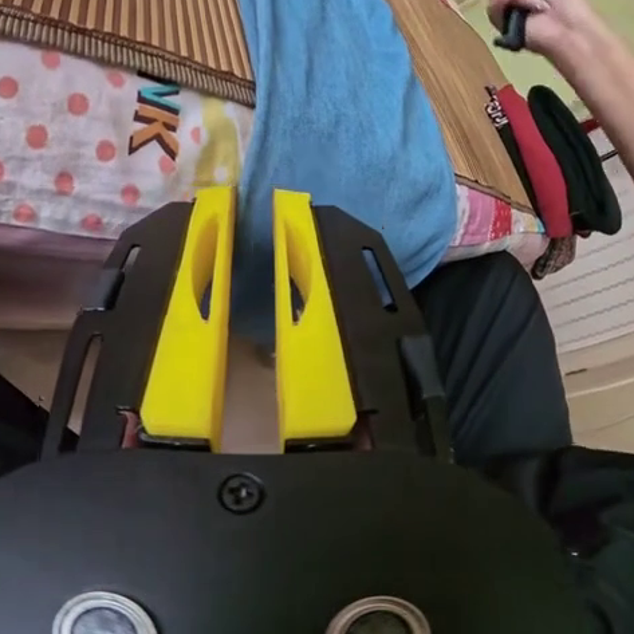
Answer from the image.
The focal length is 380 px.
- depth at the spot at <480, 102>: 86.5 centimeters
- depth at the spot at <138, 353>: 7.4 centimeters
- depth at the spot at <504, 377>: 52.3 centimeters
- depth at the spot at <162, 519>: 5.1 centimeters
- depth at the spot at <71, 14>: 12.0 centimeters
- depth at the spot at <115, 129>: 15.3 centimeters
